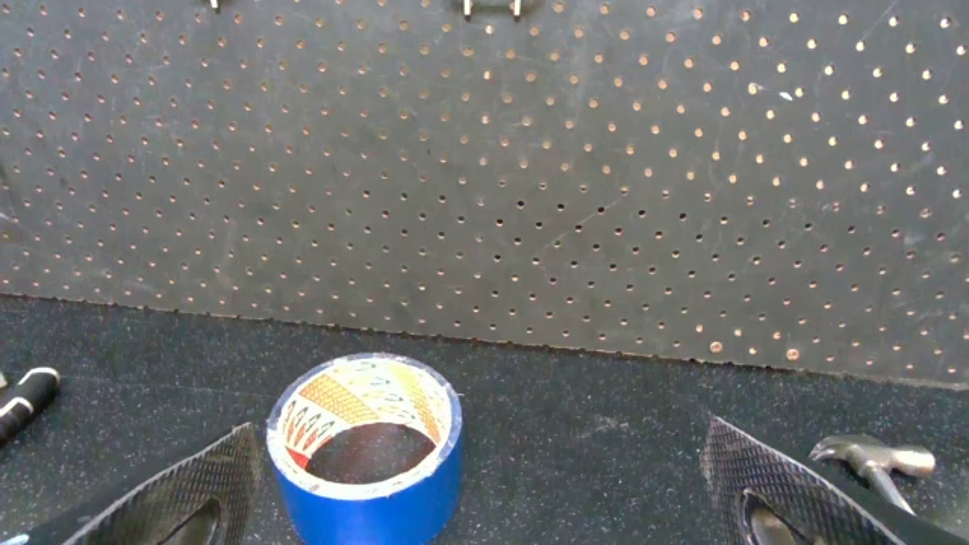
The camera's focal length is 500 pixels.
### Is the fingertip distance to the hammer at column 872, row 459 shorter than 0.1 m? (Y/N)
N

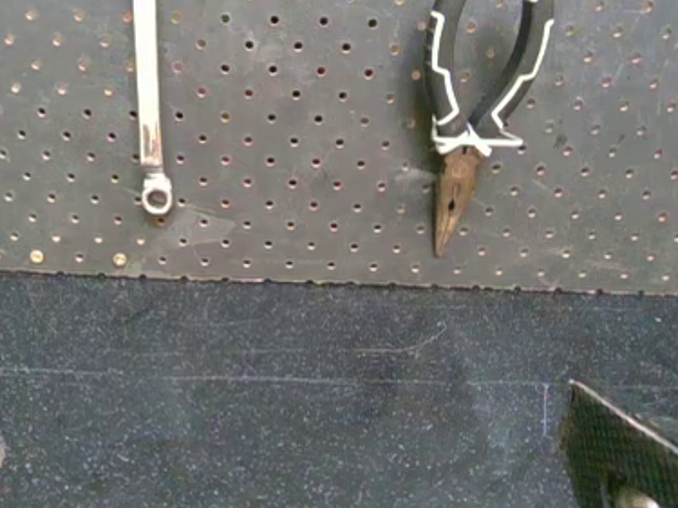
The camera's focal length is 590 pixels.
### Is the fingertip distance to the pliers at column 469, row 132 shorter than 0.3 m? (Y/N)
Y

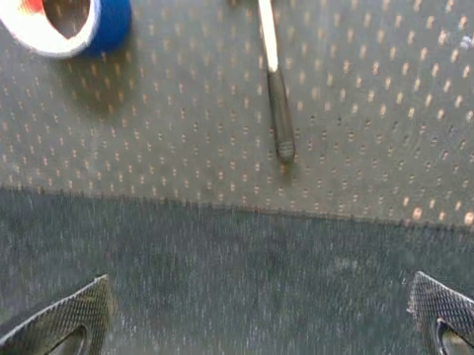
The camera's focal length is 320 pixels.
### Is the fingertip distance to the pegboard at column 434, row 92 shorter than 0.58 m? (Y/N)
Y

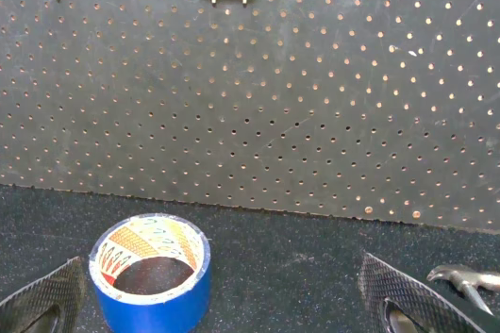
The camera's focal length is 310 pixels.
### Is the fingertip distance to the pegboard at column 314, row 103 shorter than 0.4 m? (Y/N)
Y

